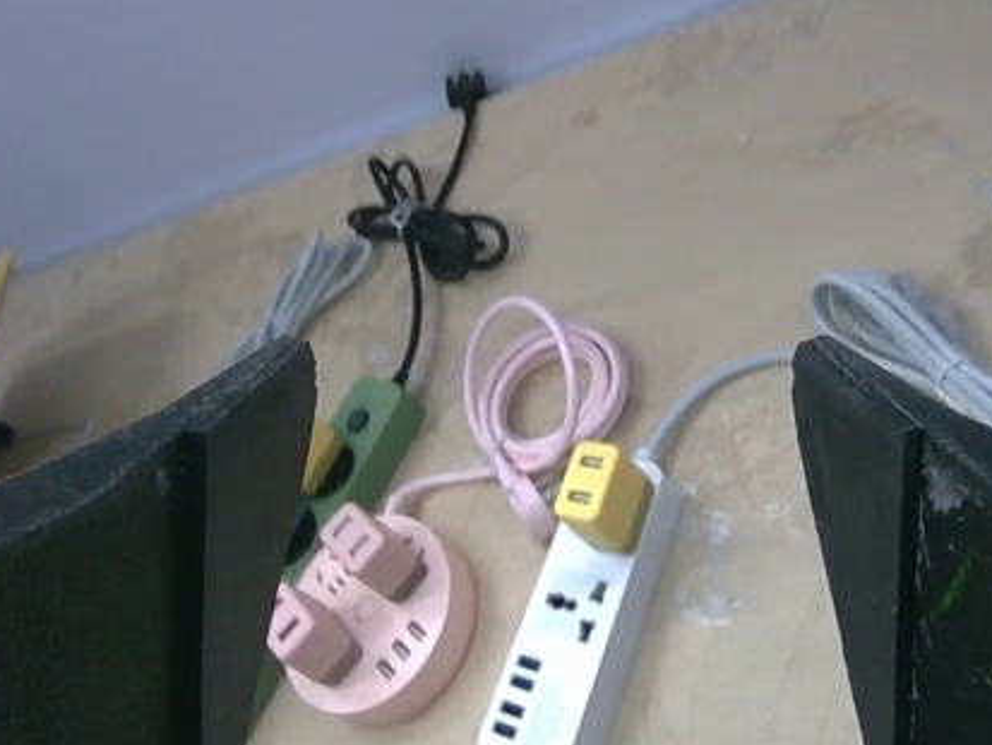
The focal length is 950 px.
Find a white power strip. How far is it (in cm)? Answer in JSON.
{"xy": [553, 712], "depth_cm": 43.3}
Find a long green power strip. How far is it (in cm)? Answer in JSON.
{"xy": [378, 424], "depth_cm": 59.2}
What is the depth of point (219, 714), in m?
0.108
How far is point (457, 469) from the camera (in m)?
0.582
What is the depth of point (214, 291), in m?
0.805
